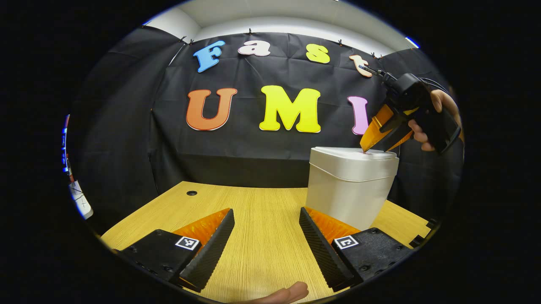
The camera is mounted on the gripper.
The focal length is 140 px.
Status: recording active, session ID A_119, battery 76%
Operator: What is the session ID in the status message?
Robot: A_119
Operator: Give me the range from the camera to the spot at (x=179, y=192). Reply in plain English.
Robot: The depth is 50.5 cm.
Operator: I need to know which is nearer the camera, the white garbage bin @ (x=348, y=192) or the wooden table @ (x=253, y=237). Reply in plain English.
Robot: That's the white garbage bin.
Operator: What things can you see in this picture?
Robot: A wooden table, a white bin, colourful letters, black curtains, grippers and hands
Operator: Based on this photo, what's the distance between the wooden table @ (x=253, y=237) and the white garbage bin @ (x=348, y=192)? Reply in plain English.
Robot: Around 28.2 cm, point to point.
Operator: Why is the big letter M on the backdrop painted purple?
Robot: The big letter M is actually yellow, not purple.
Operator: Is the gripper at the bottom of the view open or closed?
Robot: The gripper is open, with a wide gap between its two jaws.
